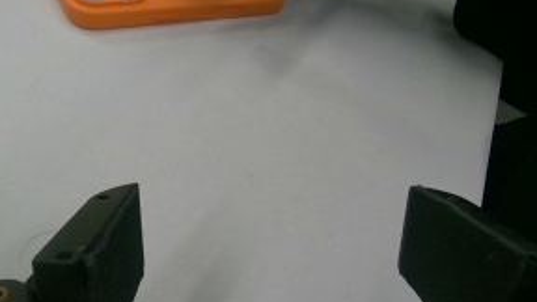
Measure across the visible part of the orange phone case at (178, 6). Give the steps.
Real size ≈ 14.4 cm
Edges: (64, 6), (280, 6)
Apparent size = 280 − 64 = 216 px
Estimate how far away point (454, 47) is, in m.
0.324
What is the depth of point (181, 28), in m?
0.257
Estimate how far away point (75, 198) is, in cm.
17.3
